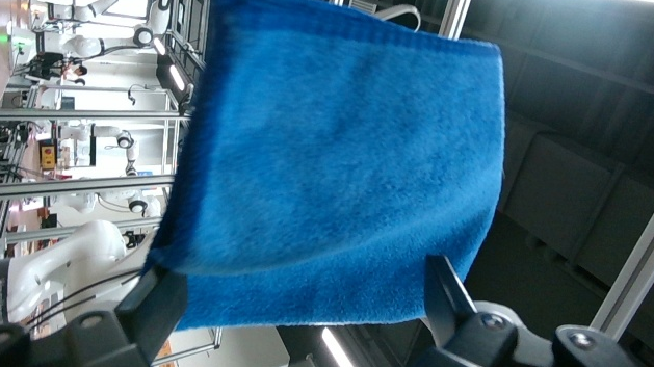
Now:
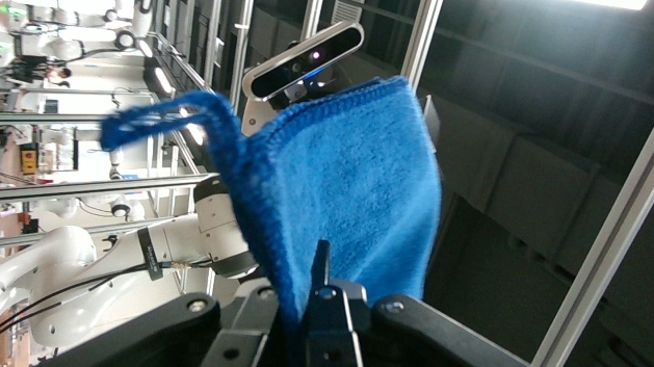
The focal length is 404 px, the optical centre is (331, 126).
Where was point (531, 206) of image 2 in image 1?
[552, 206]
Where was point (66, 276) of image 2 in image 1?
[98, 270]
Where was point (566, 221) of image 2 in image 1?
[588, 222]
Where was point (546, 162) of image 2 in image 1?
[567, 161]
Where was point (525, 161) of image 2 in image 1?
[545, 160]
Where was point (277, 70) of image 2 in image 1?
moved
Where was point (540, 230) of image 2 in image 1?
[560, 230]
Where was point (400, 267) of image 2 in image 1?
moved
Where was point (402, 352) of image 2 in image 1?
on the gripper
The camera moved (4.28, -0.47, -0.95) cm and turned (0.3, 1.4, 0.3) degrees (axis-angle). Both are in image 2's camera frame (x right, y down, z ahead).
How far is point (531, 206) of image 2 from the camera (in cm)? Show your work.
Match in image 1: (552, 206)
Lens distortion: small
Without the rotation = (552, 206) rotated by (-0.3, -1.4, -0.3) degrees = (540, 206)
Disparity in x = 540 - 531 = 9 px, too small to triangulate
Depth by eye ~ 224.0 cm
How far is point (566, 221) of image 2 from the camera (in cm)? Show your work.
Match in image 1: (588, 222)
Lens distortion: small
Without the rotation = (588, 222) rotated by (-0.3, -1.4, -0.3) degrees = (575, 221)
Disparity in x = 575 - 566 = 9 px, too small to triangulate
Depth by eye ~ 208.0 cm
